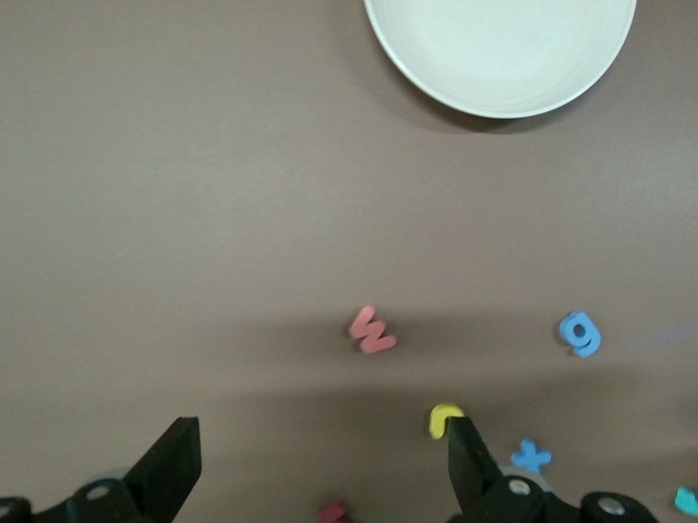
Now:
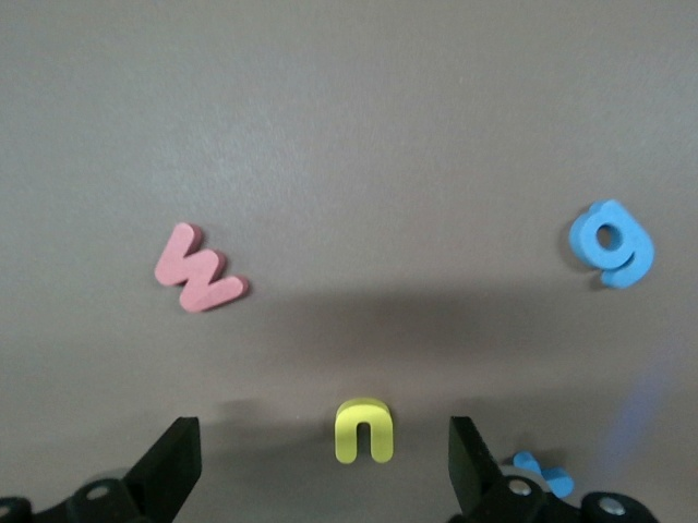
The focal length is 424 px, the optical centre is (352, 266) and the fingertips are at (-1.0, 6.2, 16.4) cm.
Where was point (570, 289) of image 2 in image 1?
[557, 355]
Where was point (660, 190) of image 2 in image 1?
[606, 307]
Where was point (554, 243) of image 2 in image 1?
[551, 331]
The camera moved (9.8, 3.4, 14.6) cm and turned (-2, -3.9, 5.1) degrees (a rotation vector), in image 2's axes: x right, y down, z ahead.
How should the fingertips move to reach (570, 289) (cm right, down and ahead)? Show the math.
In image 1: (557, 355)
Lens distortion: small, but the parallax is too slight for a reliable depth
Estimated depth ≈ 17.4 cm
Right of the camera = (x − centre x) × depth ÷ focal length = (570 − 352) × 17.4 ÷ 424 = 8.9 cm
Down from the camera = (y − centre y) × depth ÷ focal length = (289 − 266) × 17.4 ÷ 424 = 0.9 cm
From the fingertips = (right, down, depth) − fingertips = (8.9, 0.9, 17.4) − (-1.0, 6.2, 16.4) = (9.9, -5.3, 1.0) cm
Between the fingers? no
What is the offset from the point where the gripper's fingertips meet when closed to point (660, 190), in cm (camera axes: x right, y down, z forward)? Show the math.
In image 1: (606, 307)
Lens distortion: small
Without the rotation = (606, 307) rotated by (2, 3.9, -5.1) degrees = (649, 269)
Disparity in y = 269 − 190 = 79 px
Pixels from centre = 269 − 266 = 3 px
Depth = (focal length × move down − pixels from centre × move ahead) ÷ disparity = (424 × 3.4 − 3 × 14.6) ÷ 79 = (1441.6 − 43.8) ÷ 79 = 1397.8 ÷ 79 = 17.7 cm
Right of the camera = (x − centre x) × depth ÷ focal length = (660 − 352) × 17.7 ÷ 424 = 12.9 cm
Down from the camera = (y − centre y) × depth ÷ focal length = (190 − 266) × 17.7 ÷ 424 = -3.2 cm
From the fingertips = (right, down, depth) − fingertips = (12.9, -3.2, 17.7) − (-1.0, 6.2, 16.4) = (13.9, -9.4, 1.3) cm
Between the fingers? no
